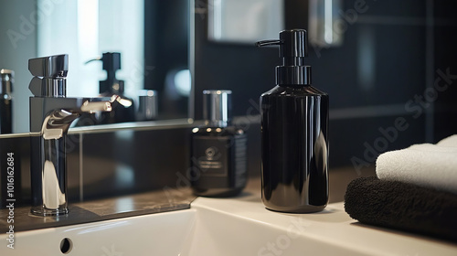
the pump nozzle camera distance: 36.0 inches
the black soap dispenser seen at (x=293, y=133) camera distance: 35.6 inches
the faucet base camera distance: 35.7 inches
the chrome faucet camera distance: 35.7 inches
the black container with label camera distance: 39.8 inches
